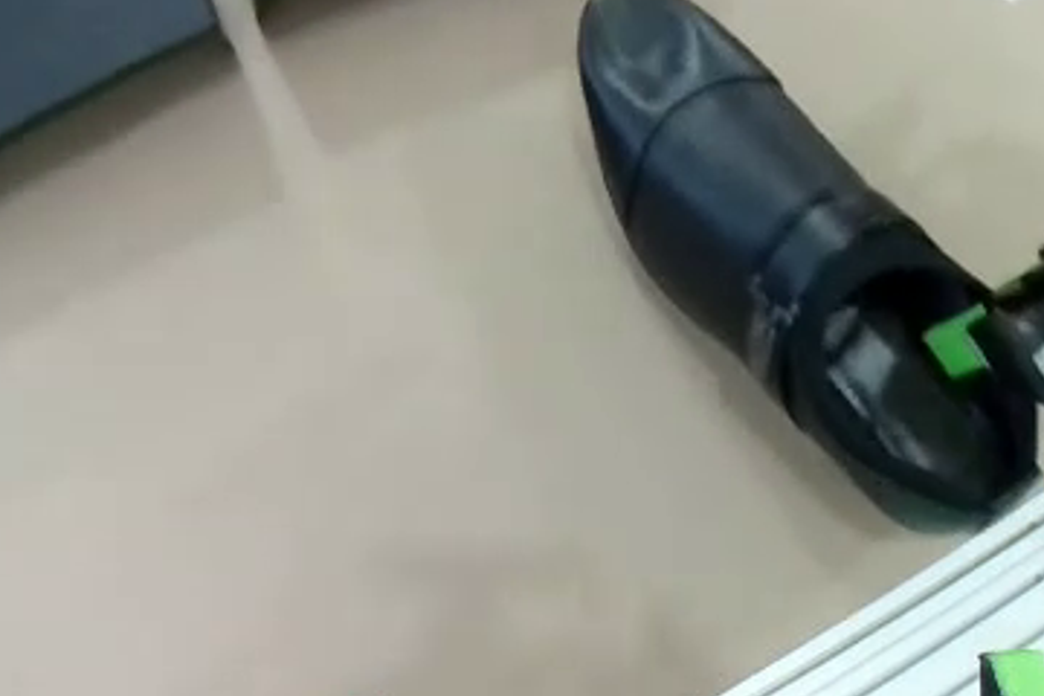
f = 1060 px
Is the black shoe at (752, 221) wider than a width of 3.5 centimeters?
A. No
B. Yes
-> B
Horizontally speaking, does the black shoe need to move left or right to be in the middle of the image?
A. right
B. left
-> B
